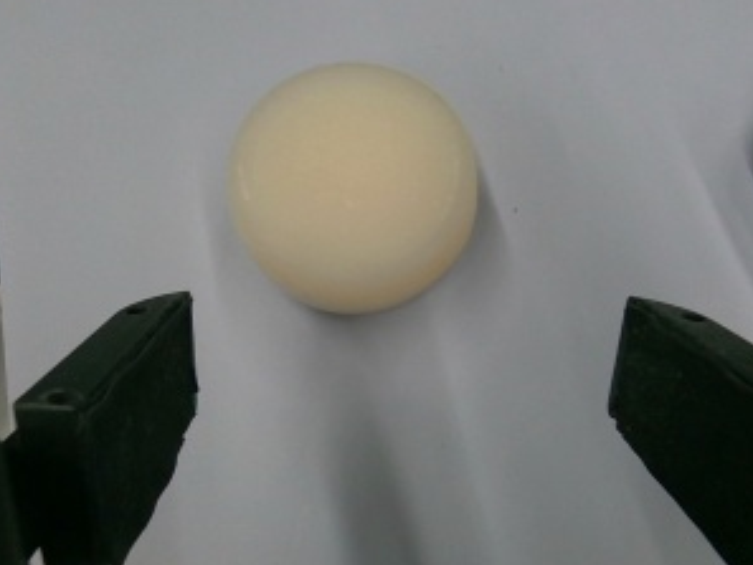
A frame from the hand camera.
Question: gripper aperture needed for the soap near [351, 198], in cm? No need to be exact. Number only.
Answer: 6

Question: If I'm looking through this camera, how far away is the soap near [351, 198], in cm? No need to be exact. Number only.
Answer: 13

